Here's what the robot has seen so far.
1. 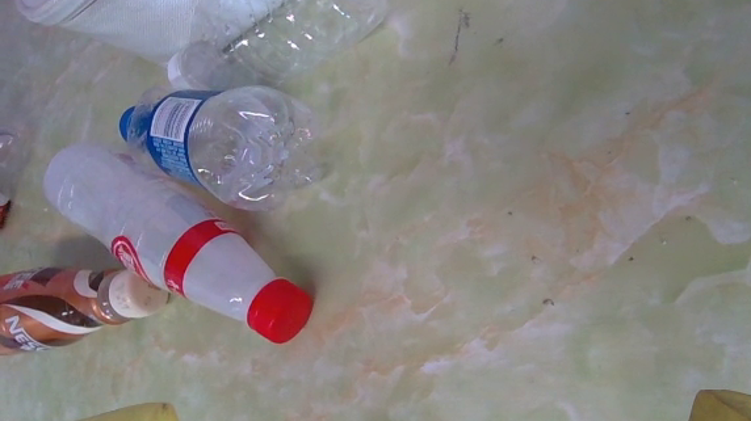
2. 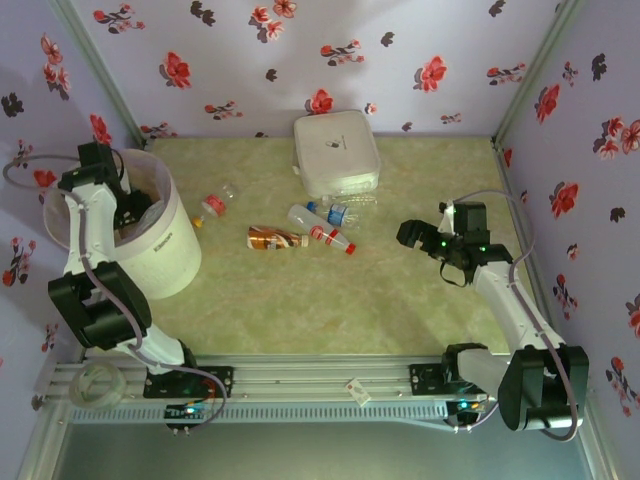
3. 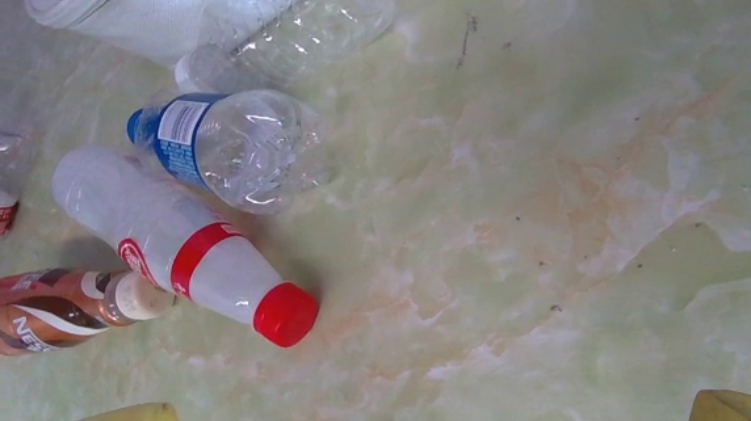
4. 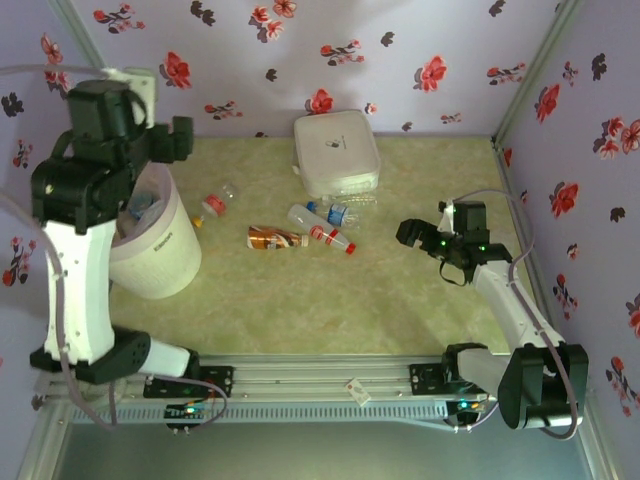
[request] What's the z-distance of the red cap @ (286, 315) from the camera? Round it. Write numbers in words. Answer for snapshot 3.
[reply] ten inches
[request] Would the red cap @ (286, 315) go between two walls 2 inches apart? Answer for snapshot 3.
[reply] yes
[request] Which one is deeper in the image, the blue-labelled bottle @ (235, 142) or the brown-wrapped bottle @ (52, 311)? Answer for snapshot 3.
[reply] the brown-wrapped bottle
